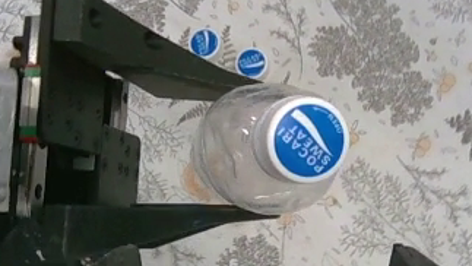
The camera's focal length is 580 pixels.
Would the blue-and-white bottle cap located at column 307, row 130 sit on the right once the photo is rotated through 180 degrees? Answer: no
Suppose the blue cap located at column 252, row 60 were placed in the blue-and-white bottle cap located at column 307, row 130's spot. Would it appear larger in the camera image than it does now? Answer: yes
If a cord tied at the lens exactly reached the blue-and-white bottle cap located at column 307, row 130, would it be too short for the blue cap located at column 252, row 60? Answer: yes
Suppose another picture is butted against this photo's left edge. Is the blue-and-white bottle cap located at column 307, row 130 nearer that shared border than the opposite edge? Answer: no
